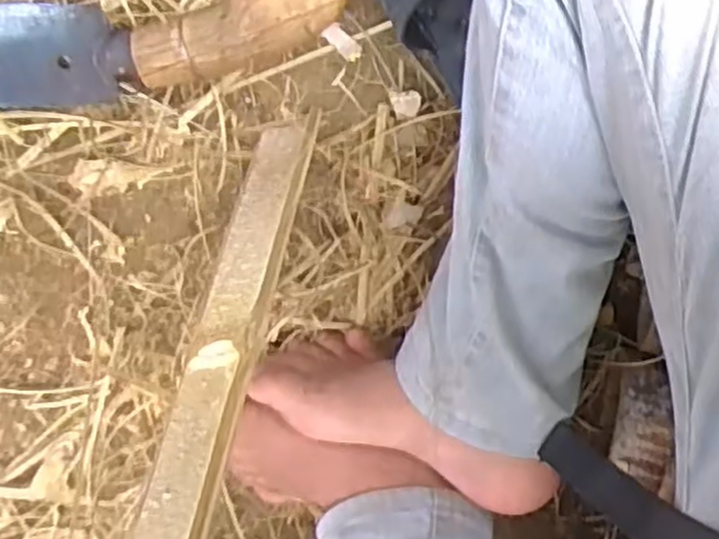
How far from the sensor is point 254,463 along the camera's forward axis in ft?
1.887

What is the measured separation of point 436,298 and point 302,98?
172 mm

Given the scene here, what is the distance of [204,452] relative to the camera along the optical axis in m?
0.390

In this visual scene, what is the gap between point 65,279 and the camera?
23.42 inches

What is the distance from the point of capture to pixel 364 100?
1.714 ft

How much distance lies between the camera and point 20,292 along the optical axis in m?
0.610

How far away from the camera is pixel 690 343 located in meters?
0.324

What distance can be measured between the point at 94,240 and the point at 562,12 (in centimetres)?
40.1

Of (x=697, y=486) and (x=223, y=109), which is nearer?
(x=697, y=486)

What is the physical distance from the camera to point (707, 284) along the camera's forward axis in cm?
30.6

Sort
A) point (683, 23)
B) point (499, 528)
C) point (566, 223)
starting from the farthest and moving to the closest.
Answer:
point (499, 528)
point (566, 223)
point (683, 23)

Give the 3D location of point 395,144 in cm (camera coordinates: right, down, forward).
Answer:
(2.7, -8.9, 52.9)

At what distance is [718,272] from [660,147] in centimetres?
5.8

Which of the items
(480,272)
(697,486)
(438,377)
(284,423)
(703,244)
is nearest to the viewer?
(703,244)

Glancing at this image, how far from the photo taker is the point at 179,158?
56.1 centimetres

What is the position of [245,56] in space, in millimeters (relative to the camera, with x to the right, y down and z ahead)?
(-72, -141, 502)

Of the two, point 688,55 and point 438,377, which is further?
point 438,377

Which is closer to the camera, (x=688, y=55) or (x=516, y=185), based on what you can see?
(x=688, y=55)

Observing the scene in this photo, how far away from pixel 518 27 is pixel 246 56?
0.779 feet

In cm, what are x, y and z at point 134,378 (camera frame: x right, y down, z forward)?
(-15.4, 7.4, 58.0)

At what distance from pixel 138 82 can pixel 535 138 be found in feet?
1.003

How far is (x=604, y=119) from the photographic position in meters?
0.321

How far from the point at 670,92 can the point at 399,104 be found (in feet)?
0.835
